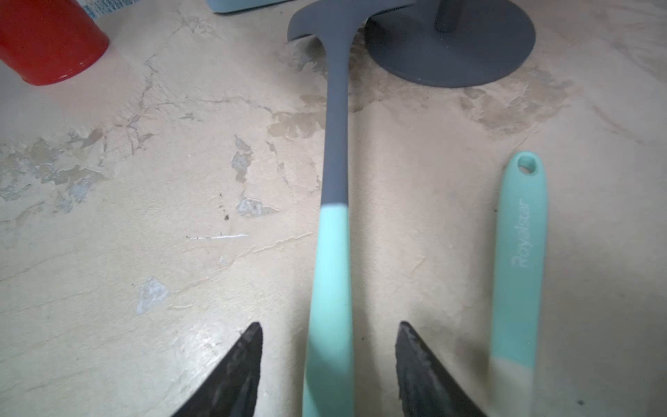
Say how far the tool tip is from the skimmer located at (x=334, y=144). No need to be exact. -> 9 centimeters.
